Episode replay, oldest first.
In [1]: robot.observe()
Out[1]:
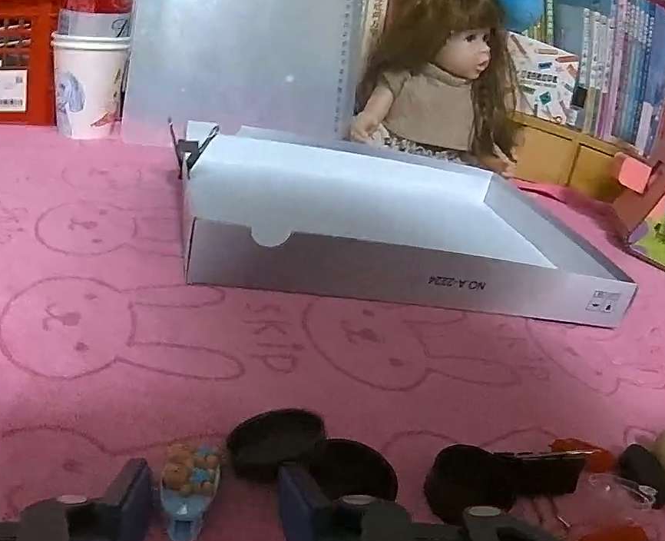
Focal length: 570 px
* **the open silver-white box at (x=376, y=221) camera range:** 420 mm.
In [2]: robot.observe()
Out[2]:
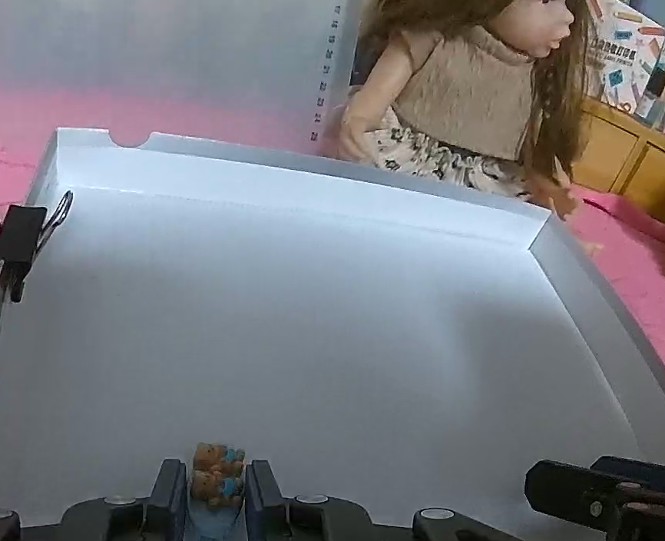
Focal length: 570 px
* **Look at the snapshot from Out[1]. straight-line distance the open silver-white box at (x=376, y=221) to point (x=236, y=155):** 137 mm.
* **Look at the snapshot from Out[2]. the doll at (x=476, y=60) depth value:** 345 mm.
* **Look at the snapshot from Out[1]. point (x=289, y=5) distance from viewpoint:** 525 mm.
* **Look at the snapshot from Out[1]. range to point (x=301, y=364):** 241 mm.
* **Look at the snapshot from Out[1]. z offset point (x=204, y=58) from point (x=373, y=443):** 300 mm.
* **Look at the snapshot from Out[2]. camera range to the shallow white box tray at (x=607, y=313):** 300 mm.
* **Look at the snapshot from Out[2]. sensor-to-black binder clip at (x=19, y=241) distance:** 176 mm.
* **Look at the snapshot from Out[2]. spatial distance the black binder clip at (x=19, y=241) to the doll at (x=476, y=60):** 291 mm.
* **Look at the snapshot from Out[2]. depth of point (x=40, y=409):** 161 mm.
